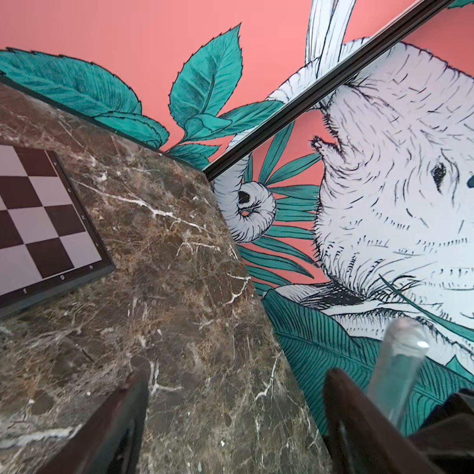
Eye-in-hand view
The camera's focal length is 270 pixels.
From the fingertips, the distance to the raised tube seen at 396,369 comes to 5.6 centimetres.
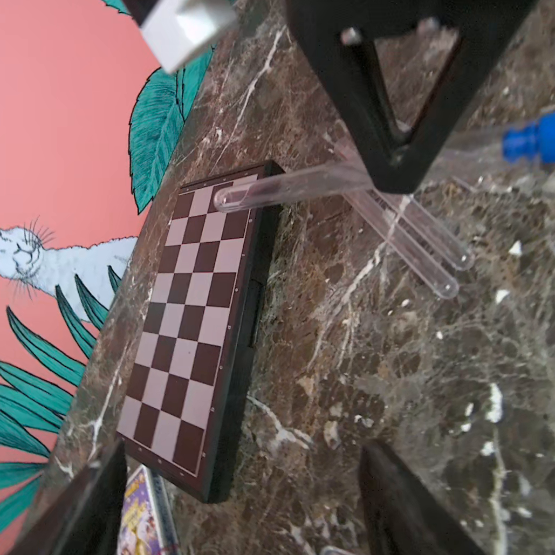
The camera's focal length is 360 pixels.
From the fingertips, the distance to the blue stopper seen at 544,137 comes to 13.5 centimetres.
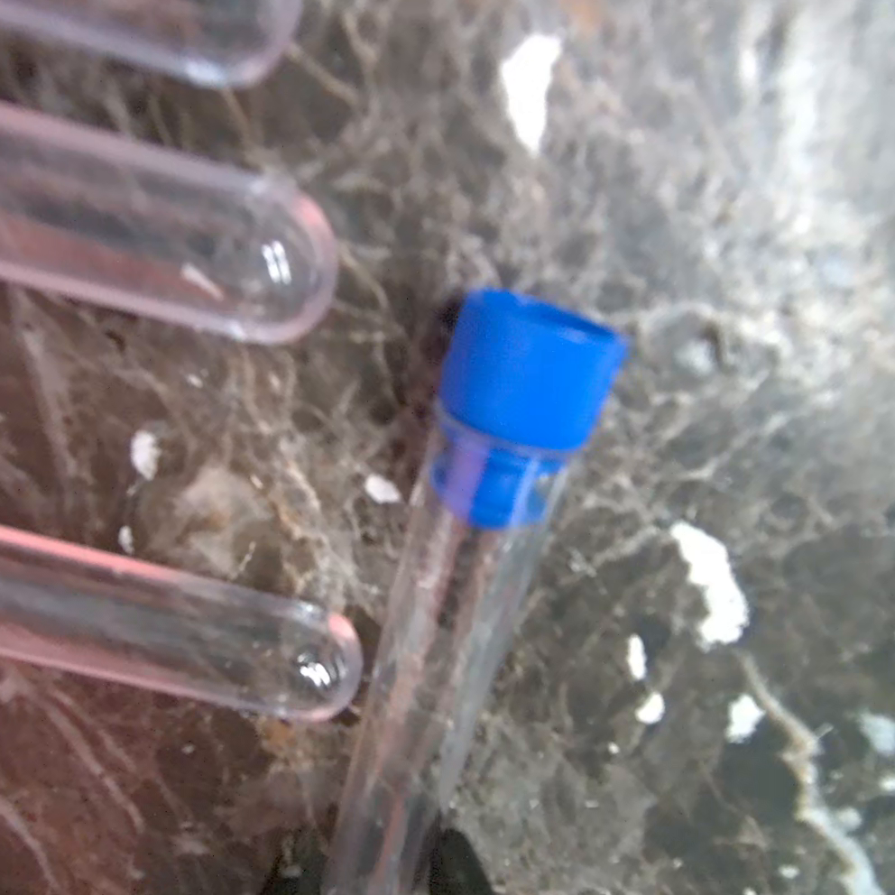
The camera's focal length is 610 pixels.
From the fingertips, the distance to the plugged tube seen at 438,645 comes to 3.9 centimetres.
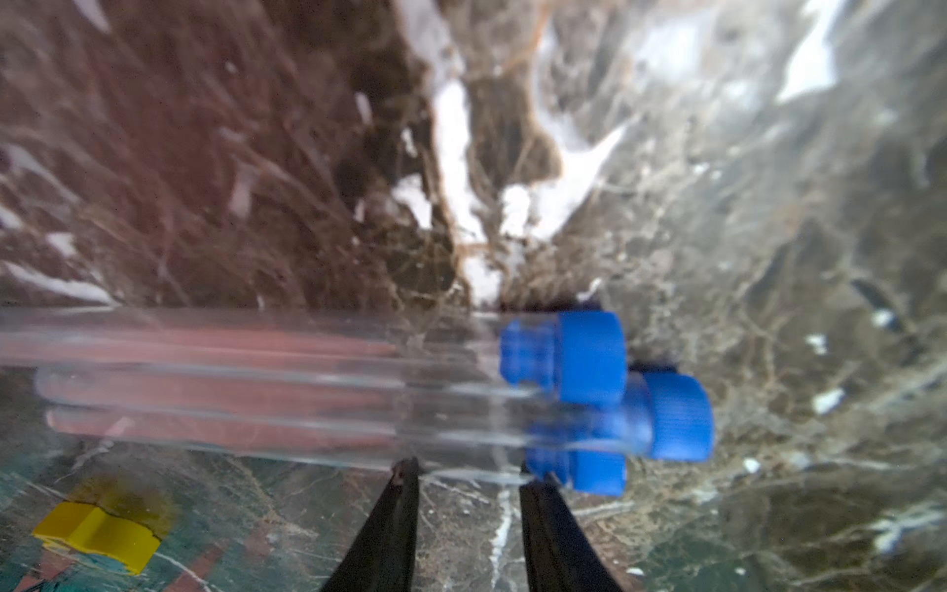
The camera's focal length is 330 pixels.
From the fingertips, the distance to the yellow toy clock seen at 96,534 comes to 22.1 centimetres.
